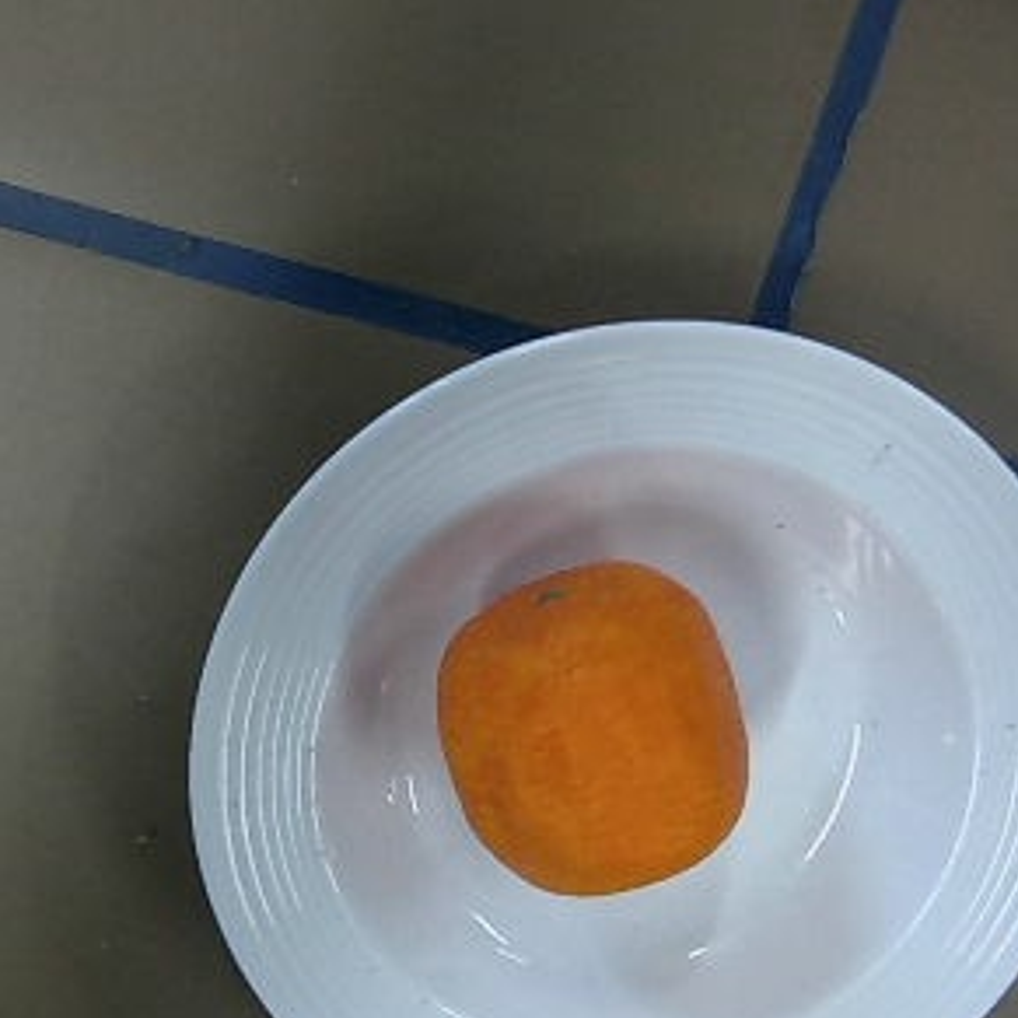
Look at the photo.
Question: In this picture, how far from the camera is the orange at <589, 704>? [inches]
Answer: Somewhere near 14.3 inches.

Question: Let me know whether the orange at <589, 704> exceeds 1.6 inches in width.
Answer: yep

